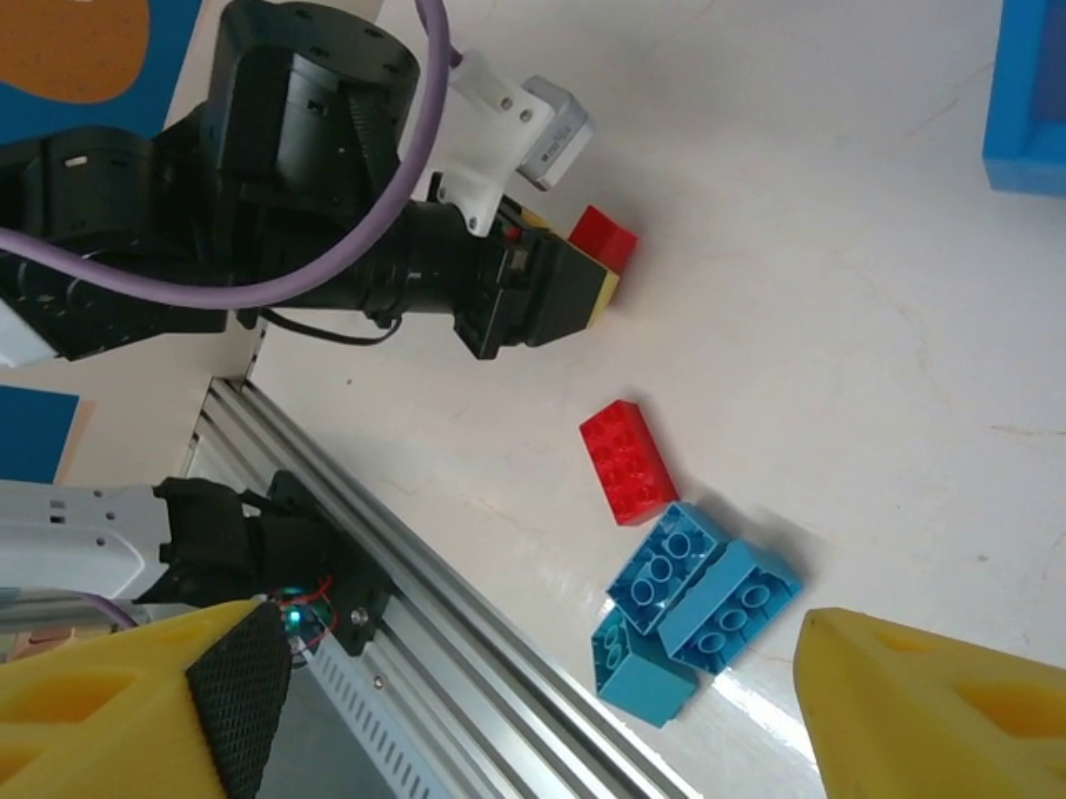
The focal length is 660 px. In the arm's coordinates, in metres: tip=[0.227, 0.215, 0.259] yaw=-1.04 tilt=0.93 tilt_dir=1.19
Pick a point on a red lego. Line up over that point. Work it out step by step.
Red lego: pixel (635, 478)
Going straight down, the gripper lands at: (902, 577)
Error right in the image ≈ -0.121 m
Error up in the image ≈ 0.048 m
Image right, in the arm's axes = (cos(yaw), sin(yaw)) = (cos(-1.04), sin(-1.04)) = (0.506, -0.862)
Image up, in the arm's axes = (-sin(yaw), cos(yaw)) = (0.862, 0.506)
Move = error right · image right + error up · image up = -0.121 · (0.506, -0.862) + 0.048 · (0.862, 0.506) = (-0.020, 0.129) m
New position = tip + move = (0.227, 0.215) + (-0.020, 0.129) = (0.207, 0.344) m
Distance to move = √((-0.020)² + 0.129²) = 0.131 m
Lined up before moving (within 0.02 m)? 0.131 ≥ 0.02, so no
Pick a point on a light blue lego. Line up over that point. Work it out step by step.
Light blue lego: pixel (687, 541)
Going straight down, the gripper lands at: (902, 577)
Error right in the image ≈ -0.095 m
Error up in the image ≈ 0.014 m
Image right, in the arm's axes = (cos(yaw), sin(yaw)) = (cos(-1.04), sin(-1.04)) = (0.506, -0.862)
Image up, in the arm's axes = (-sin(yaw), cos(yaw)) = (0.862, 0.506)
Move = error right · image right + error up · image up = -0.095 · (0.506, -0.862) + 0.014 · (0.862, 0.506) = (-0.036, 0.089) m
New position = tip + move = (0.227, 0.215) + (-0.036, 0.089) = (0.191, 0.304) m
Distance to move = √((-0.036)² + 0.089²) = 0.096 m
Lined up before moving (within 0.02 m)? 0.096 ≥ 0.02, so no
